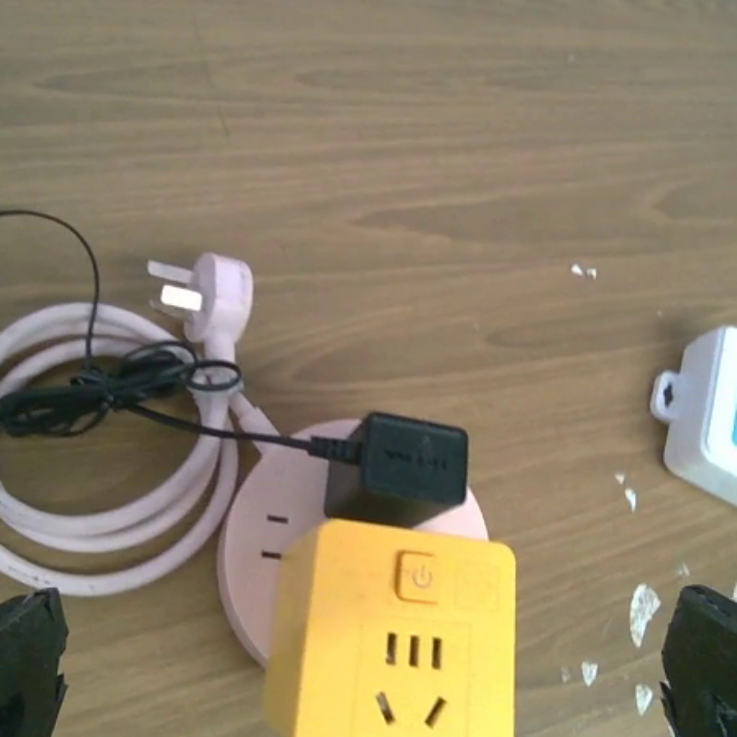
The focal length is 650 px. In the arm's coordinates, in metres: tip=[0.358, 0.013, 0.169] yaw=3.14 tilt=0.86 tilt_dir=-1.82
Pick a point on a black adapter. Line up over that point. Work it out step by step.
Black adapter: at (409, 476)
Going straight down, the gripper lands at: (278, 645)
Offset right in the picture ≈ 0.038 m
Offset up in the picture ≈ 0.047 m
Picture right, in the arm's axes = (cos(yaw), sin(yaw)) = (cos(3.14), sin(3.14)) = (-1.000, 0.002)
Picture up, in the arm's axes = (-sin(yaw), cos(yaw)) = (-0.002, -1.000)
Move = offset right × picture right + offset up × picture up = 0.038 × (-1.000, 0.002) + 0.047 × (-0.002, -1.000) = (-0.038, -0.047) m
Goal = tip + move = (0.358, 0.013) + (-0.038, -0.047) = (0.320, -0.034) m
Distance to move = √((-0.038)² + (-0.047)²) = 0.060 m
Lined up before the move (within 0.02 m)? 0.060 ≥ 0.02, so no
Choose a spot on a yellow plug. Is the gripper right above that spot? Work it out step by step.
Yellow plug: at (394, 636)
Going straight down, the gripper lands at: (278, 645)
Offset right in the picture ≈ 0.029 m
Offset up in the picture ≈ 0.002 m
Picture right, in the arm's axes = (cos(yaw), sin(yaw)) = (cos(3.14), sin(3.14)) = (-1.000, 0.002)
Picture up, in the arm's axes = (-sin(yaw), cos(yaw)) = (-0.002, -1.000)
Move = offset right × picture right + offset up × picture up = 0.029 × (-1.000, 0.002) + 0.002 × (-0.002, -1.000) = (-0.029, -0.002) m
Goal = tip + move = (0.358, 0.013) + (-0.029, -0.002) = (0.329, 0.011) m
Distance to move = √((-0.029)² + (-0.002)²) = 0.029 m
Lined up (within 0.02 m)? 0.029 ≥ 0.02, so no
